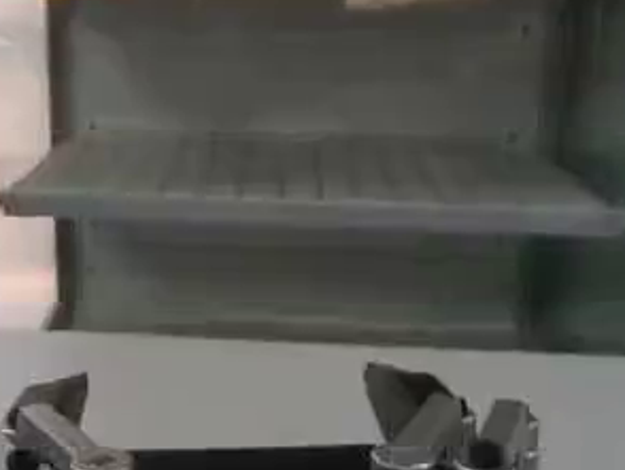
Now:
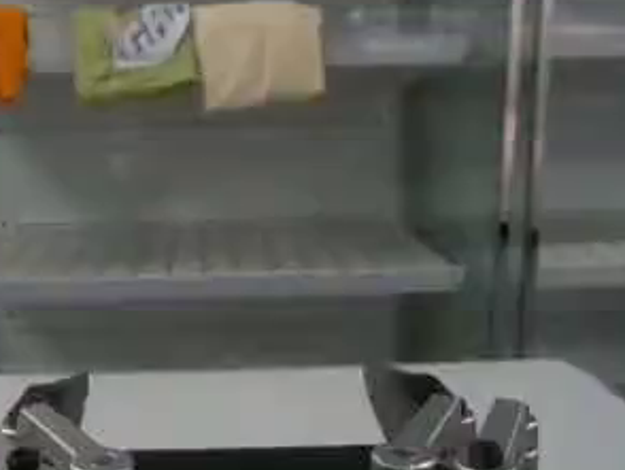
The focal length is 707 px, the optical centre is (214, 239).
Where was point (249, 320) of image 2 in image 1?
[356, 249]
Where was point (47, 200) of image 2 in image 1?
[141, 105]
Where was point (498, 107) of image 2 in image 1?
out of view
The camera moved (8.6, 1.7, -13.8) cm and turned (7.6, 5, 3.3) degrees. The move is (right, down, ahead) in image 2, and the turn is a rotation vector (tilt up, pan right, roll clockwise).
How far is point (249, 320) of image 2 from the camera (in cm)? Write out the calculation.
Same point in image 1: (356, 249)
Lens distortion: small
With the camera's turn undone = (356, 249) rotated by (-7.6, -5, -3.3) degrees = (297, 336)
Disparity in x = 297 - 249 = 48 px
Pixels from centre = 297 - 214 = 83 px
Depth = (focal length · move right - pixels from centre · move ahead) / disparity = (707 · 8.6 - 83 · (-13.8)) / 48 = (6080.2 - (-1145.4)) / 48 = 7225.6 / 48 = 150.5 cm
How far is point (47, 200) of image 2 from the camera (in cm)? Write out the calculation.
Same point in image 1: (141, 105)
Lens distortion: small
With the camera's turn undone = (141, 105) rotated by (-7.6, -5, -3.3) degrees = (75, 205)
Disparity in x = 75 - 47 = 28 px
Pixels from centre = 75 - 214 = -139 px
Depth = (focal length · move right - pixels from centre · move ahead) / disparity = (707 · 8.6 - (-139) · (-13.8)) / 28 = (6080.2 - 1918.2) / 28 = 4162 / 28 = 148.6 cm
